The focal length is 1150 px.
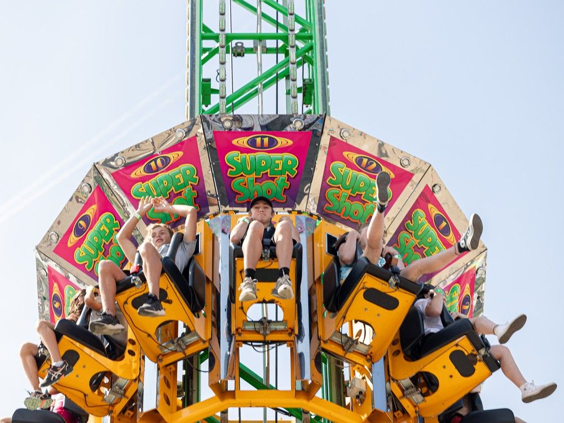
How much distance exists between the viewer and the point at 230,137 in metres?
14.3

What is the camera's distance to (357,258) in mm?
12531

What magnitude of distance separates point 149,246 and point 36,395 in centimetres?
202

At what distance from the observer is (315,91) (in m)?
16.5

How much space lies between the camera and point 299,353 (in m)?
12.3

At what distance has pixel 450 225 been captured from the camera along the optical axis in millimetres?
14891

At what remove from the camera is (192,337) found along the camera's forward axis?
12867 millimetres

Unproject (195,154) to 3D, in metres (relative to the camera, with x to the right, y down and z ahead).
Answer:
(-1.08, -0.71, 14.41)

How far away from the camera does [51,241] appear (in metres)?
14.7

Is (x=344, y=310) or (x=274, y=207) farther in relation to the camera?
(x=274, y=207)

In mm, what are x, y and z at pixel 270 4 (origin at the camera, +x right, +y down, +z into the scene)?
(-176, -3140, 17422)

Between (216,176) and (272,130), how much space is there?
0.92m

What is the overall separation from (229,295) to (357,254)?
147 centimetres

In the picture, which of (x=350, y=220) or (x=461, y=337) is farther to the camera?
(x=350, y=220)

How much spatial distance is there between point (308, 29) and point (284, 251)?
6392mm

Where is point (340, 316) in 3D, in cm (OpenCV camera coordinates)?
(64, 115, 1251)

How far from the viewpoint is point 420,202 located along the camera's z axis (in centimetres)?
1465

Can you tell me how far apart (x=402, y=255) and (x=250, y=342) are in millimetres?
2874

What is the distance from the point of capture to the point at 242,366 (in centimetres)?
1482

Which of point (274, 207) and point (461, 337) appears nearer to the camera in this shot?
point (461, 337)

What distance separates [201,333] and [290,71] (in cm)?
523
